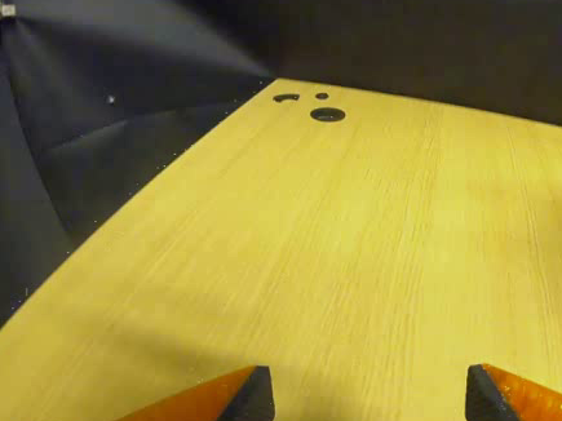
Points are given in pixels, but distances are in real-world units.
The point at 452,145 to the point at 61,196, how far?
67.1 centimeters
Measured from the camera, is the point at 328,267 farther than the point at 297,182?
no
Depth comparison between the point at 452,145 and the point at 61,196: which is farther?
the point at 61,196
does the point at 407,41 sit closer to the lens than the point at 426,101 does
yes
